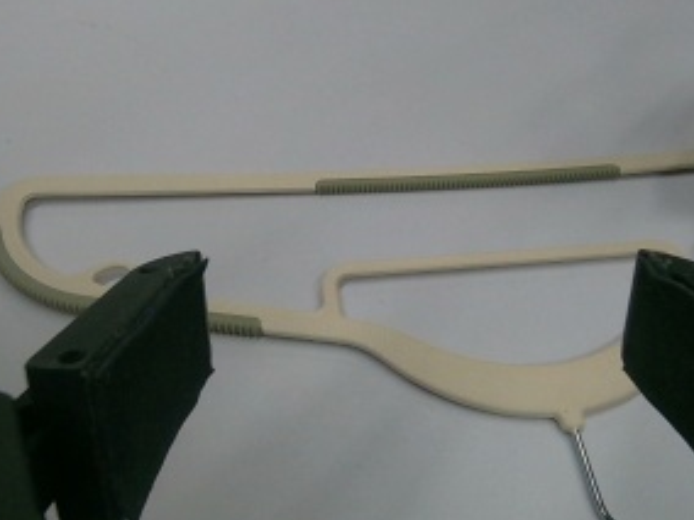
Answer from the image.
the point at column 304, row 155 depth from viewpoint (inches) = 10.1
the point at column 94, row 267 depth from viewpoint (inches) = 8.2
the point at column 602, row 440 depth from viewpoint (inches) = 6.8
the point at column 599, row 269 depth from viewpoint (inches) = 8.6
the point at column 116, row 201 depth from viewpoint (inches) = 9.2
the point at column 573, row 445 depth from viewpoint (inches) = 6.7
